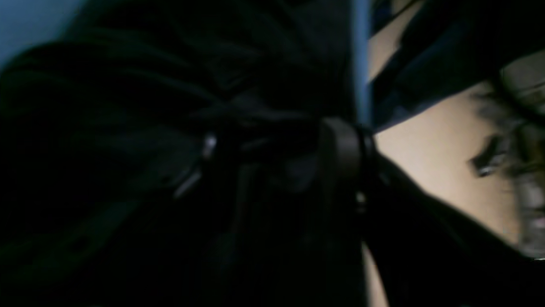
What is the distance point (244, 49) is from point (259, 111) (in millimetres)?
45

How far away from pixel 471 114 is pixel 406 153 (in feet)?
2.058

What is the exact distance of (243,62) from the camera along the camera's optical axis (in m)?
0.189

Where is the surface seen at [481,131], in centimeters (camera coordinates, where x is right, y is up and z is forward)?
(121.4, 12.8, 147.2)

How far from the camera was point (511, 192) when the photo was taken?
4.629 ft

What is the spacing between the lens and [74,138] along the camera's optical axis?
0.144 metres

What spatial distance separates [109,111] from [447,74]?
0.747 metres

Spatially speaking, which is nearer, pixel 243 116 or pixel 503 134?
pixel 243 116

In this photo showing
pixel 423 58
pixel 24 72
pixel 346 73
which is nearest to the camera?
pixel 24 72

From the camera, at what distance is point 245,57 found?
0.190 m

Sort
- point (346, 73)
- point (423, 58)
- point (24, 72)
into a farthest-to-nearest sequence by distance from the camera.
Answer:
point (423, 58)
point (346, 73)
point (24, 72)

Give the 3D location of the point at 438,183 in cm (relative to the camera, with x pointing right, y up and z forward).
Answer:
(81.1, -14.7, 124.5)

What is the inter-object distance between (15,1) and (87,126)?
0.090 m

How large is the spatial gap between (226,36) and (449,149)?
4.926ft

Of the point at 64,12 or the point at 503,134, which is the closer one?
the point at 64,12

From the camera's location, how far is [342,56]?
22.7cm

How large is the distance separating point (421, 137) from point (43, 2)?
143.2 centimetres

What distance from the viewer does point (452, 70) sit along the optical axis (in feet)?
2.083

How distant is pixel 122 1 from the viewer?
6.70 inches

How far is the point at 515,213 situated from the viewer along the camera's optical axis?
1.375 m

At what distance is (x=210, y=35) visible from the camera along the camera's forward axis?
0.606ft

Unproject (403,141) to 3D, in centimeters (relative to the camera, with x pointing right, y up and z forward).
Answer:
(63.0, 5.8, 124.1)

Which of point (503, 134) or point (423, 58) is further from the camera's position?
point (503, 134)
